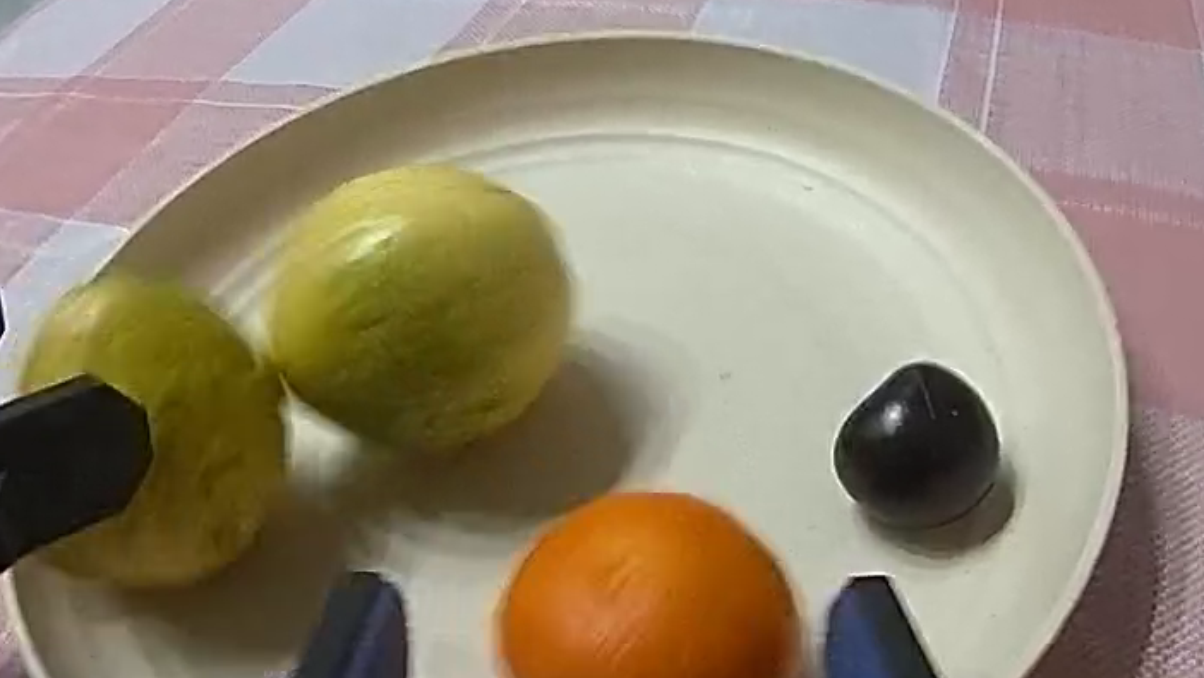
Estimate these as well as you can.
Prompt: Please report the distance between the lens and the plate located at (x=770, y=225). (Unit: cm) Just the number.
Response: 21.8

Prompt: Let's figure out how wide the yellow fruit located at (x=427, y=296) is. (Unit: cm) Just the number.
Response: 4.8

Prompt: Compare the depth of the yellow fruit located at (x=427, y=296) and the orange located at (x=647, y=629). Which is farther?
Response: yellow fruit

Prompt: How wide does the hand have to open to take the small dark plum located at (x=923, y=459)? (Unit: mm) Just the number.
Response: 25

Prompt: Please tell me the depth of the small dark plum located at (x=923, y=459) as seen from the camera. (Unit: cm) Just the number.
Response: 15.4

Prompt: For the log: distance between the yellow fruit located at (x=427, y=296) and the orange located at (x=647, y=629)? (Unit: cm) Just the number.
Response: 6.3

